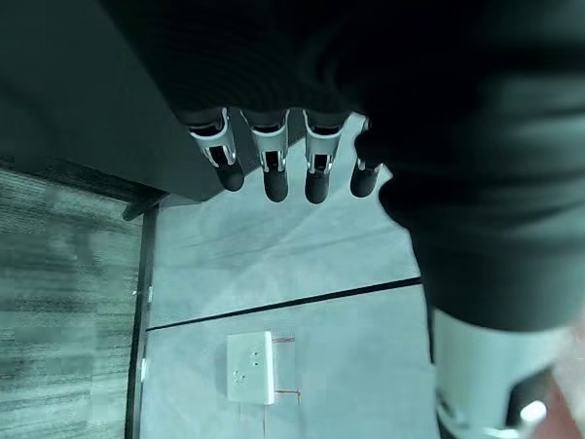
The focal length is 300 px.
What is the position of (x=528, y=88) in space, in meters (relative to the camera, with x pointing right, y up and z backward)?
(0.035, 0.019, -0.045)

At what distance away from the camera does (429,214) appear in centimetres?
6.2

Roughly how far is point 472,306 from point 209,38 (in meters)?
0.087

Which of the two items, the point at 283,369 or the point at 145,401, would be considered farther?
the point at 145,401

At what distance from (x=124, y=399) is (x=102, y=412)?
40 millimetres

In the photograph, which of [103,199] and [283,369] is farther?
[103,199]

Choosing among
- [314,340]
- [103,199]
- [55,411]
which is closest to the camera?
[314,340]

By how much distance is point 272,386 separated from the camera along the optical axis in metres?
0.403

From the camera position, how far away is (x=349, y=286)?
35.7 centimetres

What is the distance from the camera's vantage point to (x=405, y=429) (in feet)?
0.919

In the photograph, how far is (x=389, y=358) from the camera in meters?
0.306

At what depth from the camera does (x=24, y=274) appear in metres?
0.569

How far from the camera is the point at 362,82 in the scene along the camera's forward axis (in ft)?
0.208

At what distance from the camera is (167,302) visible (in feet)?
2.103

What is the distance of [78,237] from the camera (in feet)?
2.115

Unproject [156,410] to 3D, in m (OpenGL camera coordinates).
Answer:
(-0.264, -0.371, -0.583)

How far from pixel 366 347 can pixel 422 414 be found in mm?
78

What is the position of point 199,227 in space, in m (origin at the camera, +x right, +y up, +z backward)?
(-0.189, -0.017, -0.625)

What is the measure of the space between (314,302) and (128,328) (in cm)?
47.9

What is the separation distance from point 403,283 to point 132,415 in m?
0.621

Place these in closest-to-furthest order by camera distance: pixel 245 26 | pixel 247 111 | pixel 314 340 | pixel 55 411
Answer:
pixel 245 26 < pixel 247 111 < pixel 314 340 < pixel 55 411

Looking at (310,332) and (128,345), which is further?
(128,345)

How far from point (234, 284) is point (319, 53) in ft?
1.556
